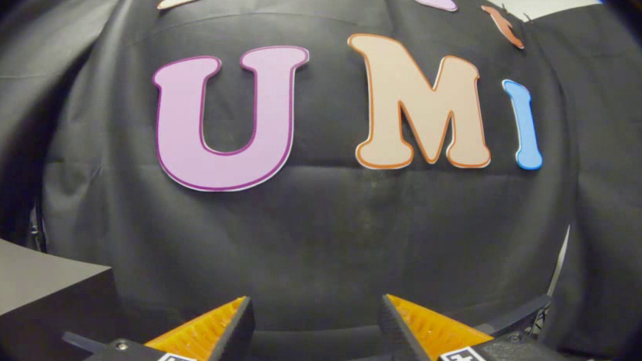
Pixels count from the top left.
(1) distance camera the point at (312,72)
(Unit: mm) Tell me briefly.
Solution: About 450 millimetres from the camera.
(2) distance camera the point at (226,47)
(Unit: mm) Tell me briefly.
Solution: About 432 millimetres from the camera.
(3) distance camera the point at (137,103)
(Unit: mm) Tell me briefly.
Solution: About 405 millimetres from the camera.
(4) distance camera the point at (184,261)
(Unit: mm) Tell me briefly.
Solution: About 393 millimetres from the camera.
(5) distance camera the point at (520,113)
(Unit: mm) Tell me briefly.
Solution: About 507 millimetres from the camera.
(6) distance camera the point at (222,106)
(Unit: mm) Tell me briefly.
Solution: About 419 millimetres from the camera.
